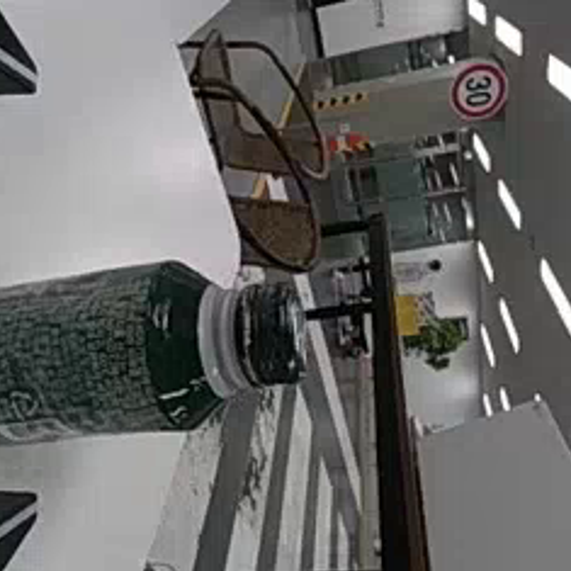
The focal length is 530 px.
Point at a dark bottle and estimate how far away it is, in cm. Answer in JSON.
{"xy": [117, 351], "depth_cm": 17.7}
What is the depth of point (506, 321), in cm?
820.9
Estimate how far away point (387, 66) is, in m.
8.277
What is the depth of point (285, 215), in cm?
156.6
